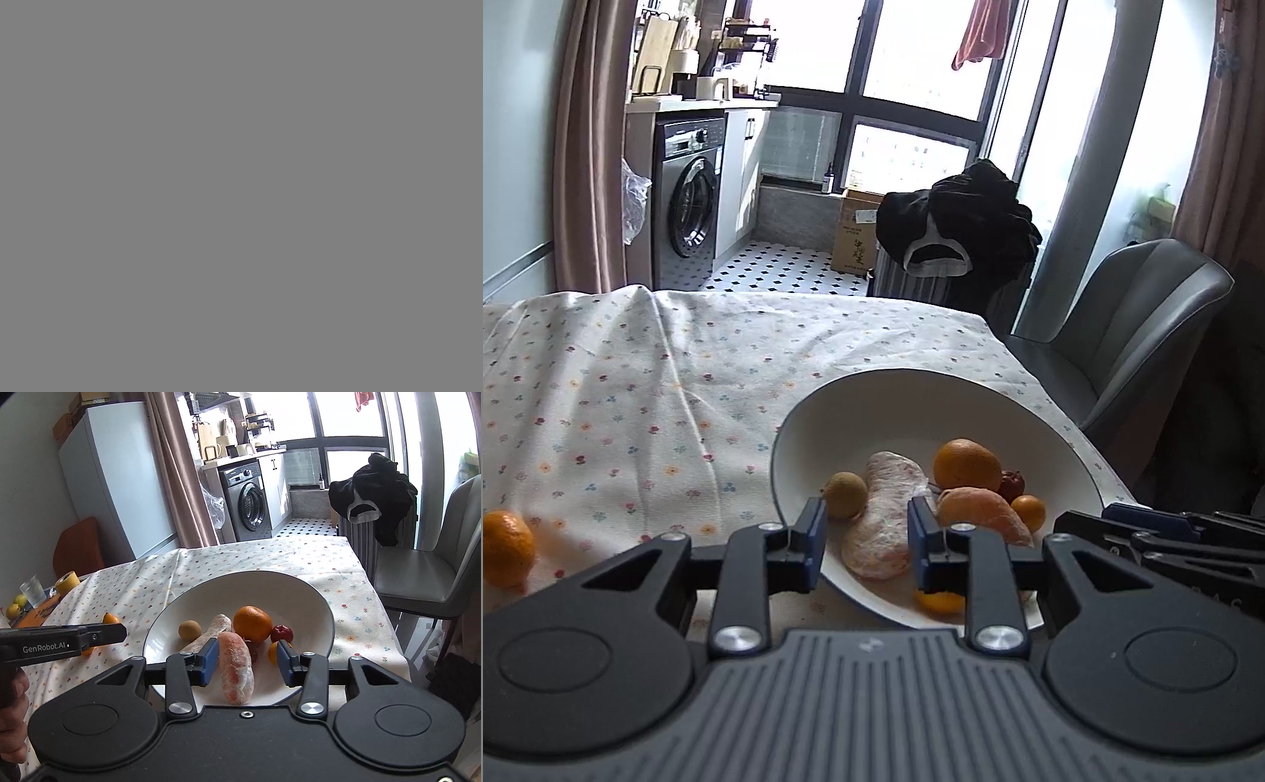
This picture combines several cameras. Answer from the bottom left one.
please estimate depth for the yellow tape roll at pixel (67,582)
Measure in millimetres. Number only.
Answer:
493
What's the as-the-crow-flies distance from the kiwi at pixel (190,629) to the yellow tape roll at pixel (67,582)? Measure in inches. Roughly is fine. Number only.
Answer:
20
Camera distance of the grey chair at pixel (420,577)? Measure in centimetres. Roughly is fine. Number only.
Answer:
69
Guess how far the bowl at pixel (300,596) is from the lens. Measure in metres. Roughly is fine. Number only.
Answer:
0.26
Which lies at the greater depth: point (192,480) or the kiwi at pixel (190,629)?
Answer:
point (192,480)
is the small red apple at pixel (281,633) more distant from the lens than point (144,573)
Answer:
nope
